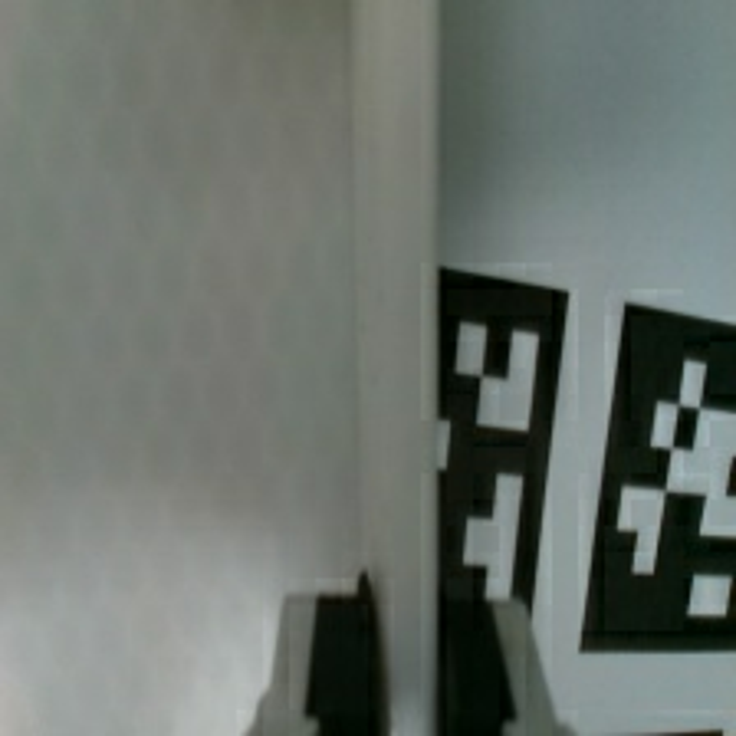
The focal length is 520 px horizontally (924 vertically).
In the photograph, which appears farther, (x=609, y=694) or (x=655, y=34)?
(x=609, y=694)

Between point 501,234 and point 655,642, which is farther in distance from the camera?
point 655,642

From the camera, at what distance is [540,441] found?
4.60 inches

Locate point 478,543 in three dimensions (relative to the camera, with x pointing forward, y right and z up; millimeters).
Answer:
(117, 24, -23)

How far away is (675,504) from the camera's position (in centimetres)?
12.9

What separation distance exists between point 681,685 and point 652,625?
16 millimetres

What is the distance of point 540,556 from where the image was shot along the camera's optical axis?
12.1 cm

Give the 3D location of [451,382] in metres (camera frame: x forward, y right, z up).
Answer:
(0.110, 0.017, -0.002)

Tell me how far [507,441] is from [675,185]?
1.96 inches

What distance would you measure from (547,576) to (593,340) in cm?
3.3

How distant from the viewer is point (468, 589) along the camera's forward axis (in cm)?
11.7

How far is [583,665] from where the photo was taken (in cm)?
12.8

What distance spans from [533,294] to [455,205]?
2.2 cm

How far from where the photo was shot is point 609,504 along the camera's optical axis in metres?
0.124

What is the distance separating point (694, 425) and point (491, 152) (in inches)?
2.64

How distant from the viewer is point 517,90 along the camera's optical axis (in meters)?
0.105

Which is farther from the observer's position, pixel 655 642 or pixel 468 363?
pixel 655 642

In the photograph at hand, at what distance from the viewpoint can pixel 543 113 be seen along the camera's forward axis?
0.351ft

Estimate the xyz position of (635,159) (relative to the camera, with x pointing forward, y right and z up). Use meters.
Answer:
(0.114, 0.057, 0.025)

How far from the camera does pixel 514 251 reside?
4.31 inches
